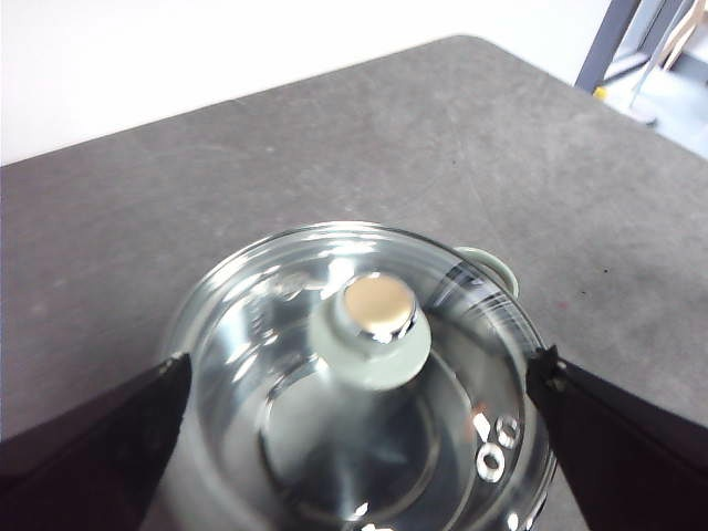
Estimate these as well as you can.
[request] If I'm looking through this camera, how far away is the surface at (x=540, y=54)? A rough figure will do.
[reply] 131 cm
[request] What is the depth value of the surface at (x=198, y=180)? A rough figure will do.
[reply] 61 cm
[request] What distance separates the surface at (x=371, y=356) from the camera? A rough figure will do.
[reply] 28 cm
[request] The surface at (x=9, y=91) or the surface at (x=301, y=386), farther from camera?
[reply] the surface at (x=9, y=91)
[request] What distance separates the surface at (x=9, y=91) from the surface at (x=198, y=180)? A rough figure will do.
[reply] 22 cm
[request] Depth check: which is nearer the camera, the surface at (x=469, y=196) or the surface at (x=565, y=405)?
[reply] the surface at (x=565, y=405)
[request] Let me check the distance from the surface at (x=540, y=54) to the surface at (x=469, y=196). A rough figure will do.
[reply] 86 cm
